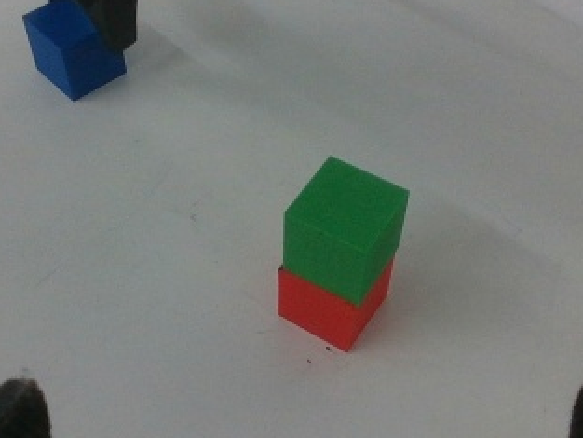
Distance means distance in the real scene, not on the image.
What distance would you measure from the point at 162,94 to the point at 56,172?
0.356 feet

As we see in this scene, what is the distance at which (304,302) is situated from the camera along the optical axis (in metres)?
0.49

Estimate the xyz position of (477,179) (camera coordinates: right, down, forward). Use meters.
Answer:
(0.133, -0.028, 0.609)

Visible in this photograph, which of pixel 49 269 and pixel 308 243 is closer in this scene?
pixel 308 243

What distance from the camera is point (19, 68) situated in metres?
0.65

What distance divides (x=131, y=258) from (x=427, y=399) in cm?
20.5

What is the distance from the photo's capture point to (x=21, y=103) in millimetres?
623

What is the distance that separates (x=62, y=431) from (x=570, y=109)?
0.44 metres

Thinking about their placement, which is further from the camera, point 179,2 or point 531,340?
point 179,2

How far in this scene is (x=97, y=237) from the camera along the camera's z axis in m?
0.55

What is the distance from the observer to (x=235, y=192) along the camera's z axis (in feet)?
1.91

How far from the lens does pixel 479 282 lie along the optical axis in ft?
1.80

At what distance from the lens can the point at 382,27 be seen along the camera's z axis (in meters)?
0.71

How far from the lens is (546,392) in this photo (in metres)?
0.50

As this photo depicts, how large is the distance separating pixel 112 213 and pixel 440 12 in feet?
1.13

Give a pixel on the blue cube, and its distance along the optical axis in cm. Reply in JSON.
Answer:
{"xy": [71, 45], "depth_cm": 59.4}

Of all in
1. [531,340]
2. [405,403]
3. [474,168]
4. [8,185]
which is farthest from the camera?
[474,168]

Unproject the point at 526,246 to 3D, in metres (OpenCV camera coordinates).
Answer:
(0.157, 0.019, 0.572)
